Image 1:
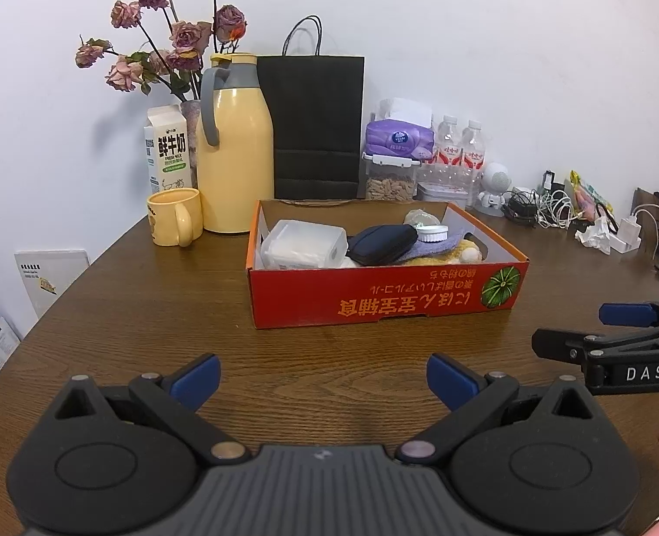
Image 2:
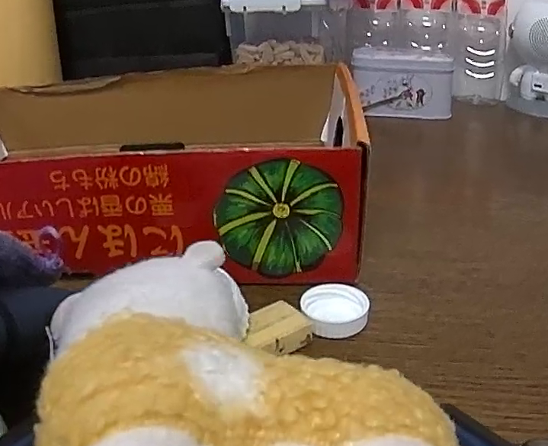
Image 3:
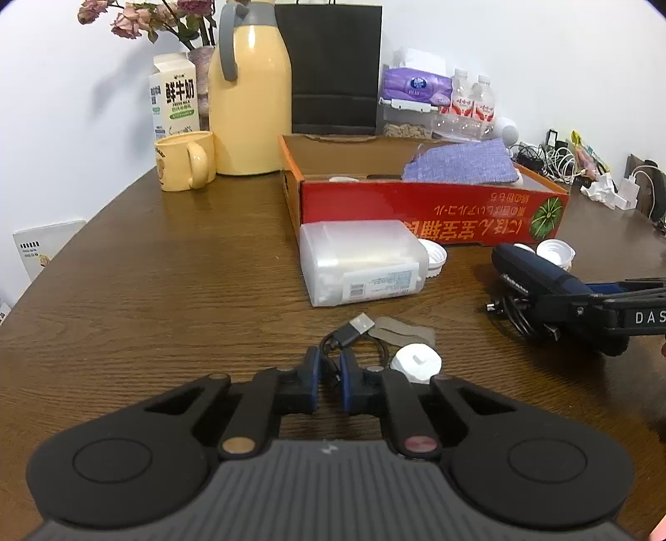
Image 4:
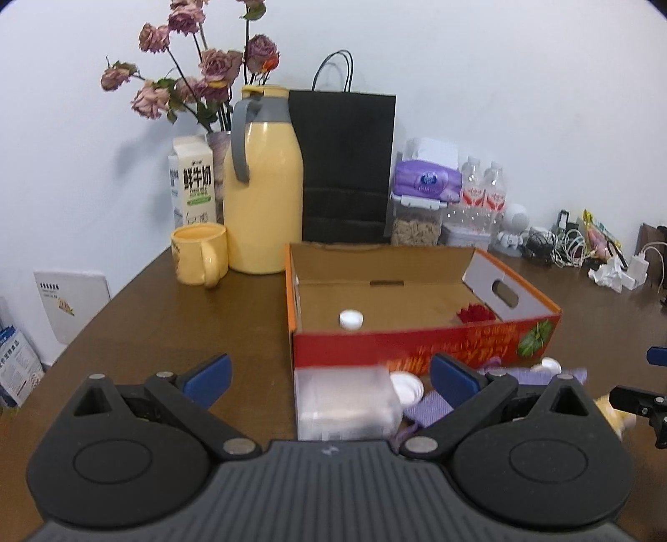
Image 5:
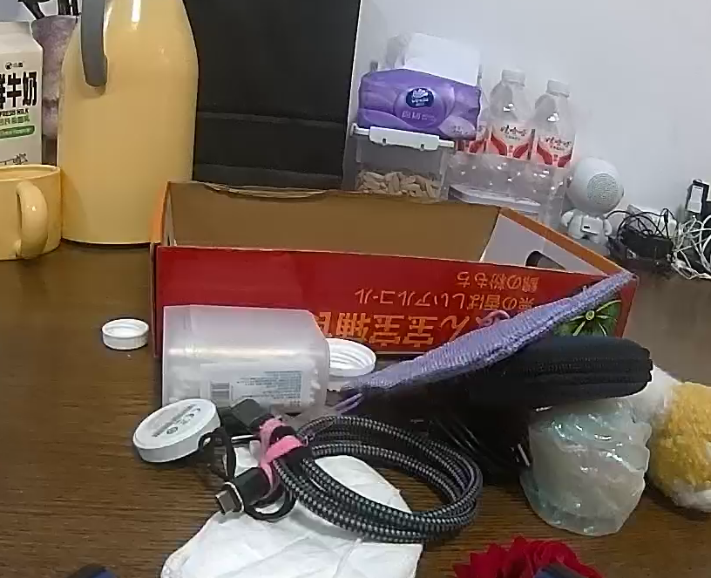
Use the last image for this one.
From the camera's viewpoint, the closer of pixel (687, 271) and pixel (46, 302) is pixel (46, 302).
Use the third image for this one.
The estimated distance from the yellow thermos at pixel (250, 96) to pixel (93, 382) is 417 mm.
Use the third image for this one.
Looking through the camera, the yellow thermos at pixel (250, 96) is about 393 mm away.
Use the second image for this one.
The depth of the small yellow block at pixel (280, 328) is 223 mm.
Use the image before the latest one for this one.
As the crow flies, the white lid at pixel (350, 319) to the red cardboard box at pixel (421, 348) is 125 mm.
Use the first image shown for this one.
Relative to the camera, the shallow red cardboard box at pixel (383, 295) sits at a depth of 326 mm.
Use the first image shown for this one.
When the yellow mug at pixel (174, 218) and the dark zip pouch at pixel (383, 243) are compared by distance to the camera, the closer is the dark zip pouch.
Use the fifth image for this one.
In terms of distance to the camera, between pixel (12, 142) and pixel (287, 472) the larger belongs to pixel (12, 142).
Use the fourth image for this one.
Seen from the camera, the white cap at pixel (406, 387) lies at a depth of 278 mm.
